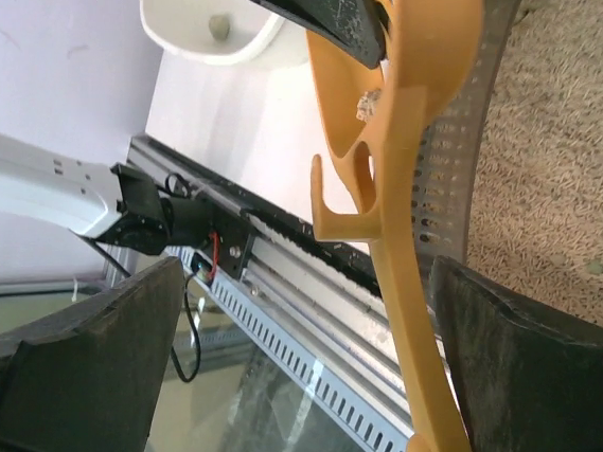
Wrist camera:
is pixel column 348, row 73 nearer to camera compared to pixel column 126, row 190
Yes
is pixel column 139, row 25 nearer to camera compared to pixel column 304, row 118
No
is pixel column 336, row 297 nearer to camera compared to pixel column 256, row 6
Yes
